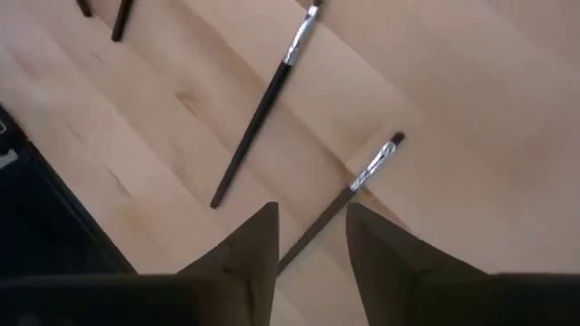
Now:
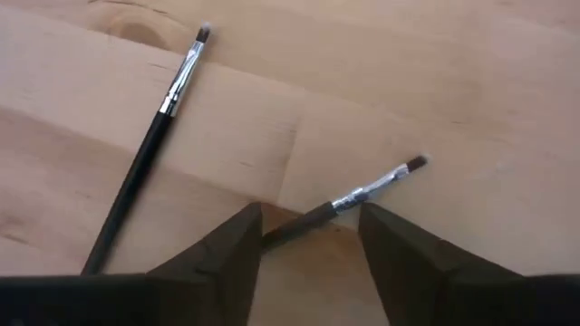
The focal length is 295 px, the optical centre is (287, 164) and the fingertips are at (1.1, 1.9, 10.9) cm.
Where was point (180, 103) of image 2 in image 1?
[298, 55]
